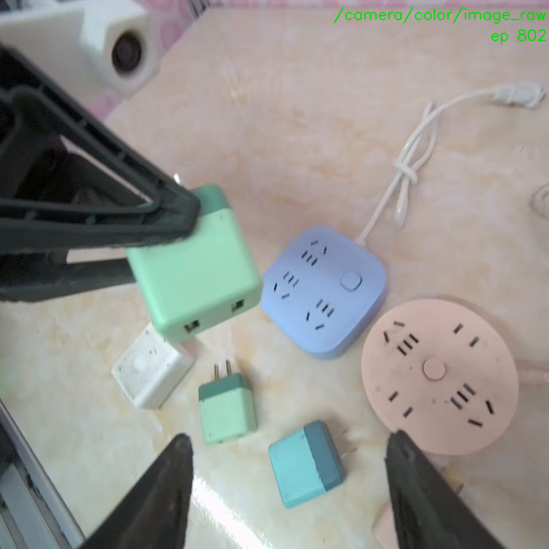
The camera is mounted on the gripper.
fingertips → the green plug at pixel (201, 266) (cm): 6
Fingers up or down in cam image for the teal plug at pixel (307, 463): down
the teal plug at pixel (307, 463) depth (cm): 22
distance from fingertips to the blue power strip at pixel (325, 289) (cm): 18
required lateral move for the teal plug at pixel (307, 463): right
